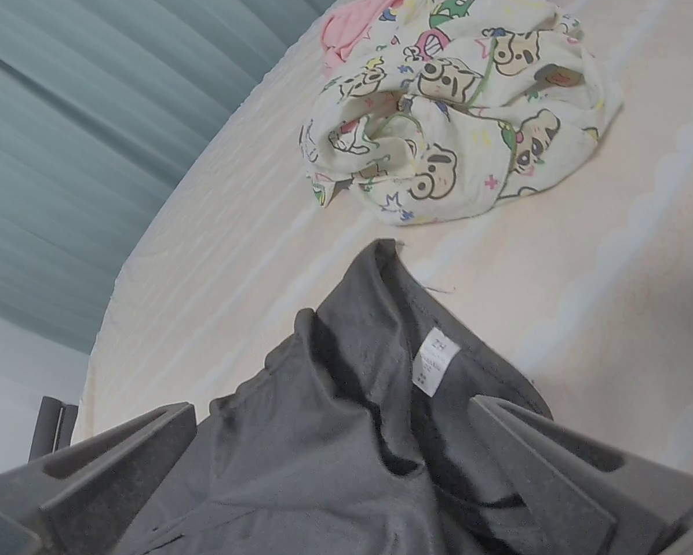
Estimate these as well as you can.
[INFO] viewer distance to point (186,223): 65 centimeters
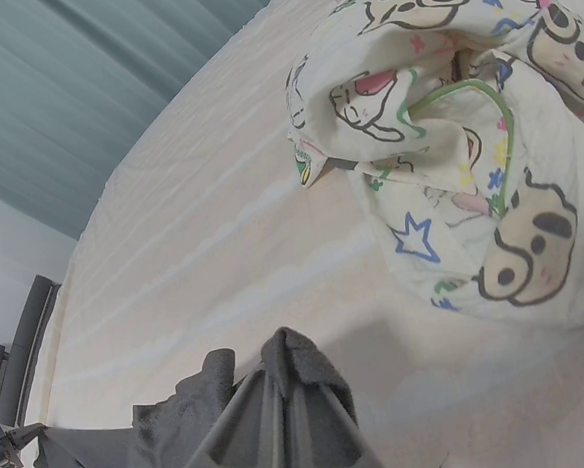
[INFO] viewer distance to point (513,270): 6 centimeters
